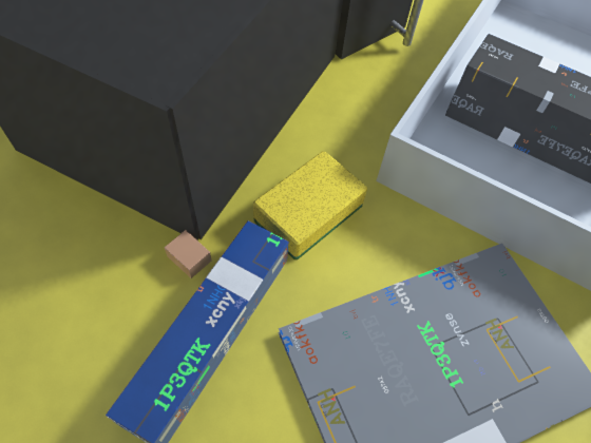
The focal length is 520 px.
**I'd like the distance from the camera to the point at <382, 424>. Answer in m. No need to be exact.**
roughly 0.42 metres

**Compare the depth of the sponge near <309, 204> and the box near <199, 338>. Which is farther?**
the sponge

**Q: distance between the book near <435, 377> and the sponge near <309, 204>? Answer in m. No need to be exact.**
roughly 0.19 metres

**In this picture, how far from the camera is the book near <435, 377>? Answer in m. No need to be exact.**
roughly 0.44 metres

**Which object has the greater depth, the point at <228, 280> or the point at <139, 103>?**
the point at <228, 280>

**Which would the camera see as farther away: the point at <272, 277> or the point at <438, 130>?**
the point at <438, 130>

**How far away from the viewer does the point at <552, 213> sit? Answer in m. No need to be exact.**
roughly 0.46 metres

**what depth is the point at <6, 219> at
Answer in m. No need to be exact.**
roughly 0.52 metres

